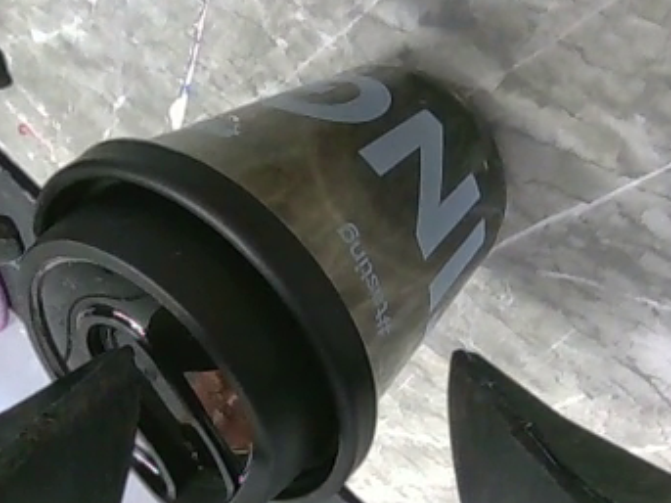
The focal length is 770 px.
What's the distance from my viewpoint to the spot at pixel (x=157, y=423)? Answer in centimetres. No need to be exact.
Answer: 16 centimetres
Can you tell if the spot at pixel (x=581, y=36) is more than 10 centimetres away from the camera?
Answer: yes
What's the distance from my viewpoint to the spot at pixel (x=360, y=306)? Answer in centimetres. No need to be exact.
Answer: 15 centimetres
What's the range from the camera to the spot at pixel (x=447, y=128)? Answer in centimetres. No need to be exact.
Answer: 19 centimetres
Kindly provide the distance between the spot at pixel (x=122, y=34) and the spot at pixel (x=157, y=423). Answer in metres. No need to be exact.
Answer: 0.18 metres
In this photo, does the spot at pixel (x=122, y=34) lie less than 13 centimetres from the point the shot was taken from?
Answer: no
